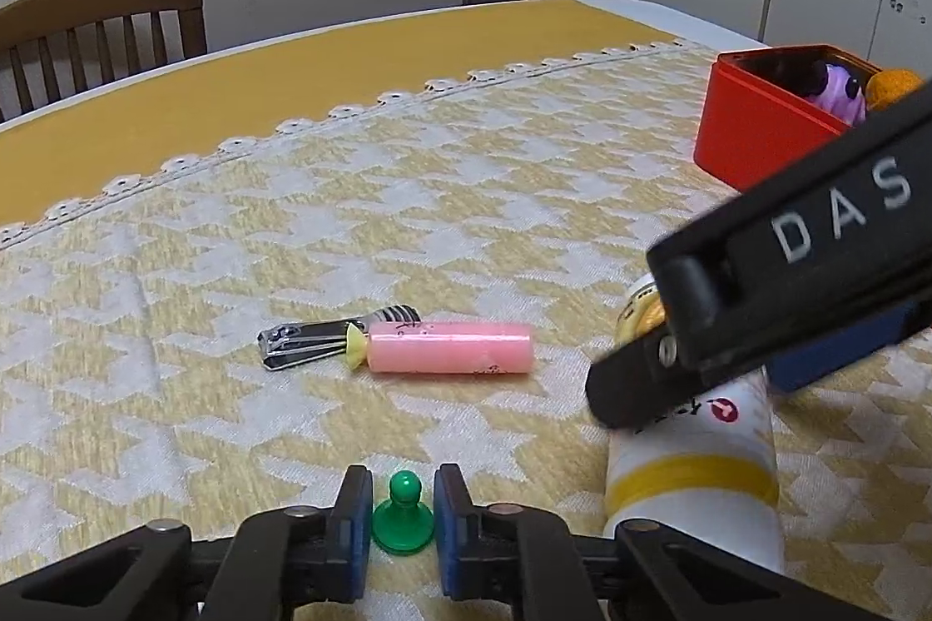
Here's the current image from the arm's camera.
Prompt: The gripper is over the bottle located at [700, 470] and must go to the pink cylinder located at [399, 346]. Which way across the image should it move, left or right?
Response: left

Prompt: Packing a shelf left to right in the order shown in the photo, does the bottle located at [700, 470] go in before or after the pink cylinder located at [399, 346]?
Response: after

Prompt: To stretch a string straight from the camera to one object, which needs the shorter string, the pink cylinder located at [399, 346] or the bottle located at [700, 470]?
Response: the bottle

